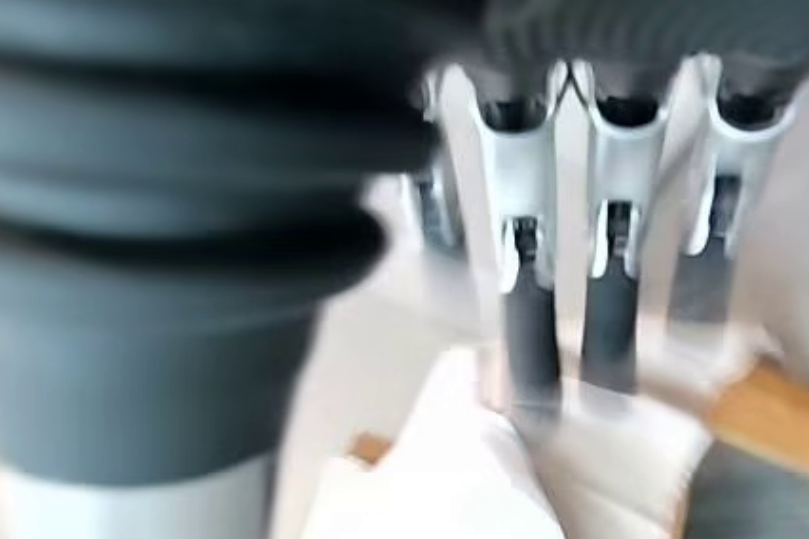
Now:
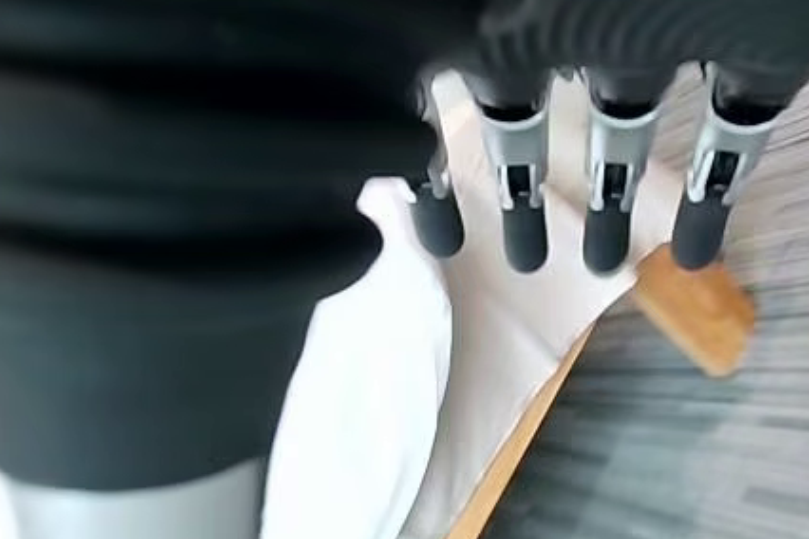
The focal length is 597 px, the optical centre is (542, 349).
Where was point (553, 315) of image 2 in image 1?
[646, 483]
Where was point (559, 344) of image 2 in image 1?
[660, 508]
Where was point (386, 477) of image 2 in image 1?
out of view
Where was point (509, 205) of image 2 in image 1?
moved
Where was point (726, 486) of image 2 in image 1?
out of view
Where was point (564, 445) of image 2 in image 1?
out of view
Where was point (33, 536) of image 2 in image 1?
on the gripper
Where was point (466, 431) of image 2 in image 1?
out of view
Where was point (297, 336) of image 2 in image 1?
on the gripper
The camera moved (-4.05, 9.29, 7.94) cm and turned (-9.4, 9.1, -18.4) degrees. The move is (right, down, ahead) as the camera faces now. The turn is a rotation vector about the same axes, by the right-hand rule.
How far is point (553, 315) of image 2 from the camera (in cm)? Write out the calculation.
Same point in image 1: (646, 483)
Lens distortion: small
With the camera's turn undone = (646, 483) rotated by (9.4, -9.1, 18.4) degrees = (520, 394)
Shift in y = 394 - 315 = 79 px
Pixels from centre = 394 - 349 = 45 px
Depth = (focal length × move down - pixels from centre × move ahead) / shift = (597 × 9.29 - 45 × 7.94) / 79 = (5546.13 - 357.3) / 79 = 5188.83 / 79 = 65.7 cm
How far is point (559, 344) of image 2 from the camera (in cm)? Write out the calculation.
Same point in image 1: (660, 508)
Lens distortion: small
With the camera's turn undone = (660, 508) rotated by (9.4, -9.1, 18.4) degrees = (525, 420)
Shift in y = 420 - 344 = 76 px
Pixels from centre = 420 - 349 = 71 px
Depth = (focal length × move down - pixels from centre × move ahead) / shift = (597 × 9.29 - 71 × 7.94) / 76 = (5546.13 - 563.74) / 76 = 4982.39 / 76 = 65.6 cm
